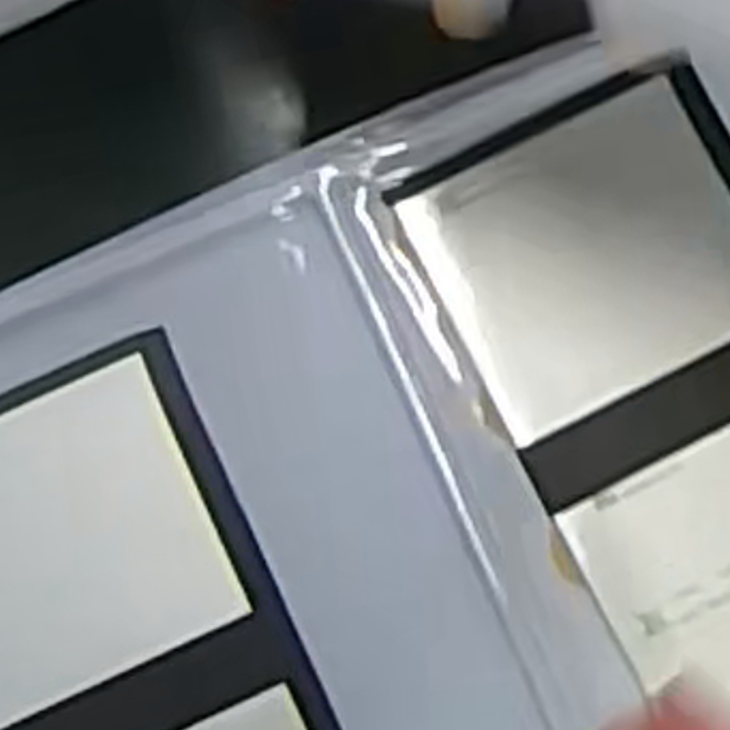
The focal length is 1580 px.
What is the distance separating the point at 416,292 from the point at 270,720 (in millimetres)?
115

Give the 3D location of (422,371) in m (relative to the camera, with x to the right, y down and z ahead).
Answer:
(0.015, 0.002, 0.416)

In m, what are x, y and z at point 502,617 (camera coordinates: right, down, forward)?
(0.035, 0.064, 0.402)

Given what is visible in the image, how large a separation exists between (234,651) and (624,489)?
0.354 feet

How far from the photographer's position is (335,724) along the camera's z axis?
401mm

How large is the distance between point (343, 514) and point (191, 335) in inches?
2.43

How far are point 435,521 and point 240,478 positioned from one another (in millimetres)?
52

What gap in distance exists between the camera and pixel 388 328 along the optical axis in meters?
0.417

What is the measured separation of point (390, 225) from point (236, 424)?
66 mm

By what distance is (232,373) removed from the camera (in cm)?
41.9

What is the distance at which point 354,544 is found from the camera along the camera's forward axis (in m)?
0.411

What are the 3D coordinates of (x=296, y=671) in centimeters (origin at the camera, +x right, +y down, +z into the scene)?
(-1.7, 7.7, 40.6)

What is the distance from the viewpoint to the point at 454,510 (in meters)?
0.410

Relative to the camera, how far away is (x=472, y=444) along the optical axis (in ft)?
1.354

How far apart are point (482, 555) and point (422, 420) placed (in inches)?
1.50

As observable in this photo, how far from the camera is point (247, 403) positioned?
16.46 inches

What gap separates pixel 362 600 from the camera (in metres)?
0.408

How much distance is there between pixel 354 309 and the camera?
1.369ft
